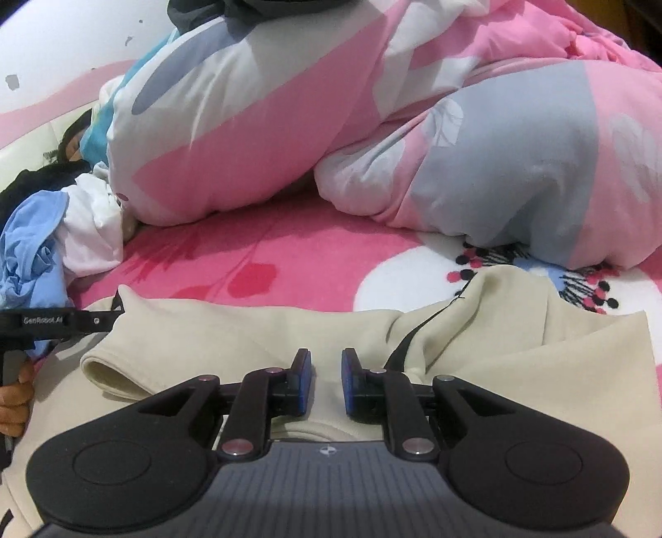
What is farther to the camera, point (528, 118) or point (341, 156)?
point (341, 156)

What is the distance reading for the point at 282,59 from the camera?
19.2 cm

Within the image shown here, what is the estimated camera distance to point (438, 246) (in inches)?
9.01

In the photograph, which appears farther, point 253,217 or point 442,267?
point 253,217

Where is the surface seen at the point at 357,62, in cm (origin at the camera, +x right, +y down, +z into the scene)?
(2.1, -17.0, 19.3)

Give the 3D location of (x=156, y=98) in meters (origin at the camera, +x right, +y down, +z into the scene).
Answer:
(-0.153, -0.164, 0.205)

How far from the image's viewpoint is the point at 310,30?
180mm

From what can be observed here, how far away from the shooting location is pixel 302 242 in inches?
11.18

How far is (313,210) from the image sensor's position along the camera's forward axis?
322 millimetres

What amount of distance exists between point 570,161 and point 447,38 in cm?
15.7

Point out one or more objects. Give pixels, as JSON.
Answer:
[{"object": "white wall", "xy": [62, 42]}]

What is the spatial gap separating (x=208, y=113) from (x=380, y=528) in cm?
27.7

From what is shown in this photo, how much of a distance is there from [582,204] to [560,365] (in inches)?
4.55

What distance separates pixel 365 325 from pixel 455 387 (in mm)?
79

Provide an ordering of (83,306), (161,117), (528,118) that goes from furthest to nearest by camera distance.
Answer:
(83,306), (161,117), (528,118)

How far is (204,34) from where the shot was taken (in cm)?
19.2

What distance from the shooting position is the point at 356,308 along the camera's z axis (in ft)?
0.666

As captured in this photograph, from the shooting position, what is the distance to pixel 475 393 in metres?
0.075
